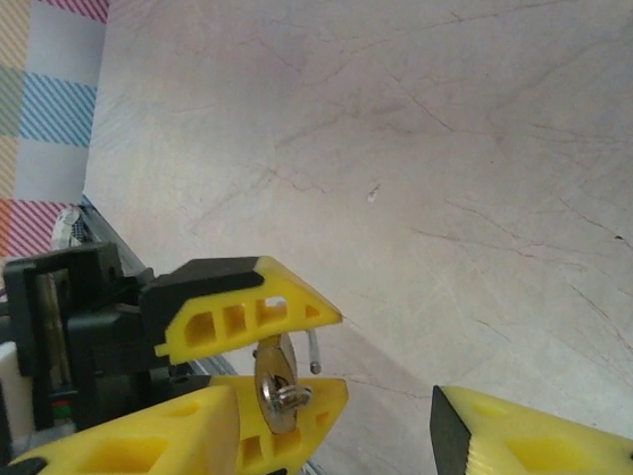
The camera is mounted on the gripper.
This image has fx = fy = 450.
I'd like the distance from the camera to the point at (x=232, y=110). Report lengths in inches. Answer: Estimated at 13.6 in.
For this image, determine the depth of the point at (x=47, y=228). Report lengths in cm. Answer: Roughly 66.5 cm.
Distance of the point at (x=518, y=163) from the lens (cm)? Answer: Around 18.1 cm.
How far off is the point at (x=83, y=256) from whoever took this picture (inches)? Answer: 6.1 in, roughly.
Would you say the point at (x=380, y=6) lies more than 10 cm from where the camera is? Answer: Yep
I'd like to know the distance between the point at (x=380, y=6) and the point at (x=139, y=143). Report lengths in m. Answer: 0.335 m
